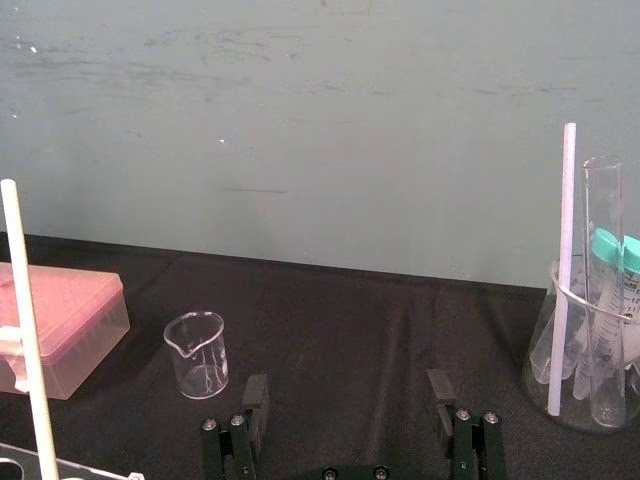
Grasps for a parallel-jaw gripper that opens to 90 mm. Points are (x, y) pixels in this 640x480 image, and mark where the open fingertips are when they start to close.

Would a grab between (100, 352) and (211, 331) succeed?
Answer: No

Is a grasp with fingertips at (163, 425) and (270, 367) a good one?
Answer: No

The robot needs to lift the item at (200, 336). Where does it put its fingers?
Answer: [[154, 372], [243, 349]]

